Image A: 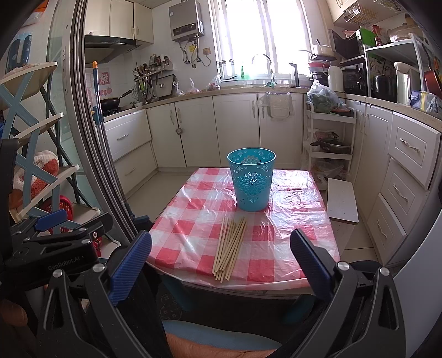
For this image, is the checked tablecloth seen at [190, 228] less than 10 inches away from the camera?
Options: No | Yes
No
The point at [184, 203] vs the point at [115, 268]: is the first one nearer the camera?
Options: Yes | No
No
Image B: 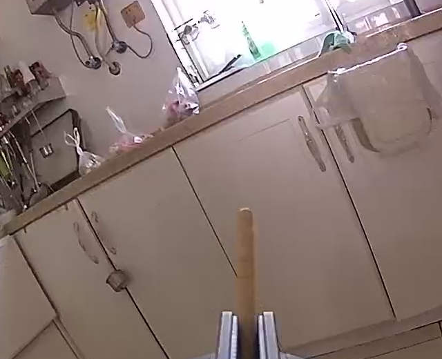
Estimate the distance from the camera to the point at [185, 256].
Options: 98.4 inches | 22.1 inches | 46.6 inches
46.6 inches
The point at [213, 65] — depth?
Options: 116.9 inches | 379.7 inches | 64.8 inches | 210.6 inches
64.8 inches
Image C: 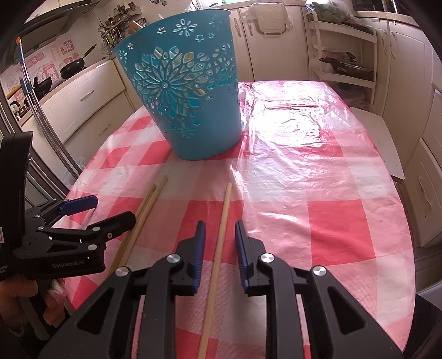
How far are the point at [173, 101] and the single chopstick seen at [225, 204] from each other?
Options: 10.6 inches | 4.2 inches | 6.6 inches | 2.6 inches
4.2 inches
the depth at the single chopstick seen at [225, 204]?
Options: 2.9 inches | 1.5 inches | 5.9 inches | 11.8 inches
5.9 inches
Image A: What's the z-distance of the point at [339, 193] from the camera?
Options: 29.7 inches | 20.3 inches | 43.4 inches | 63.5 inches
29.7 inches
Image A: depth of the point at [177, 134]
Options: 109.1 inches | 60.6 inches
60.6 inches
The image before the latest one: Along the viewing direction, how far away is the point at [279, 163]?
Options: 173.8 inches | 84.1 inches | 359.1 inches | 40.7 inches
40.7 inches
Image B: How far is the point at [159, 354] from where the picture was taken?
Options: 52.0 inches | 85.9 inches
52.0 inches
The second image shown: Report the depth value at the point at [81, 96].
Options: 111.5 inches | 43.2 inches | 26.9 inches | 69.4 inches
69.4 inches
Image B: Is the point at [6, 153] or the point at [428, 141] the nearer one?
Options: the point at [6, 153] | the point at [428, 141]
the point at [428, 141]
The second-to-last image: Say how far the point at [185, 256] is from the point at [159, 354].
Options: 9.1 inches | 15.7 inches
15.7 inches
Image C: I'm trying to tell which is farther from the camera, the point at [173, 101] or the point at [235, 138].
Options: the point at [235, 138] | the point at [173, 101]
the point at [235, 138]
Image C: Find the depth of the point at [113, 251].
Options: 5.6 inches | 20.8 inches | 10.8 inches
5.6 inches
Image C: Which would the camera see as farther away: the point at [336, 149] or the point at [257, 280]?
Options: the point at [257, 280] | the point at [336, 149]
the point at [336, 149]
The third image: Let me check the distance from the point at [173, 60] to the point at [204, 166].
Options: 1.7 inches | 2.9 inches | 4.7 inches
4.7 inches
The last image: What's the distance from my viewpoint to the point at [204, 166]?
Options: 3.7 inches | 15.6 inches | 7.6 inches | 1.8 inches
7.6 inches
